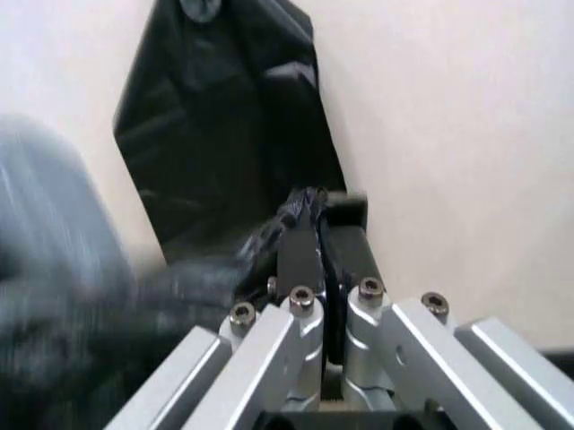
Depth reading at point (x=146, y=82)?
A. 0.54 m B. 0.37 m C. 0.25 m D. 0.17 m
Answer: B
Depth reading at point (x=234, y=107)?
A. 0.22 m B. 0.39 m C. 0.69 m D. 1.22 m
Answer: B
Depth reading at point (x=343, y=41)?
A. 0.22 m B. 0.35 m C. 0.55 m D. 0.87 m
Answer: B
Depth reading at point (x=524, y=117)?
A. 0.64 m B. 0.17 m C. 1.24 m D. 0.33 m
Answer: D
